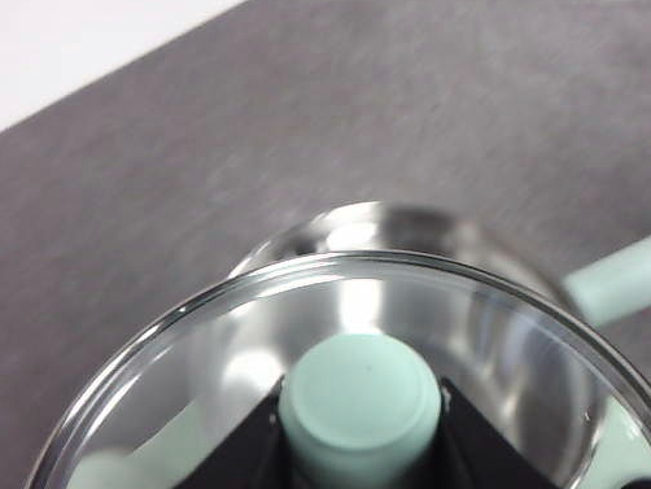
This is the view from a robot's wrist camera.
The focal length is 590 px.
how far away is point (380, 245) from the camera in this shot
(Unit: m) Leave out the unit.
0.267
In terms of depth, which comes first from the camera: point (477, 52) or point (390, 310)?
point (390, 310)
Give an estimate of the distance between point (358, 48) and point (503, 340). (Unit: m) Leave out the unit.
0.499
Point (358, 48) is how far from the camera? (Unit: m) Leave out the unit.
0.615
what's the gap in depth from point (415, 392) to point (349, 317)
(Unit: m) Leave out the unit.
0.079
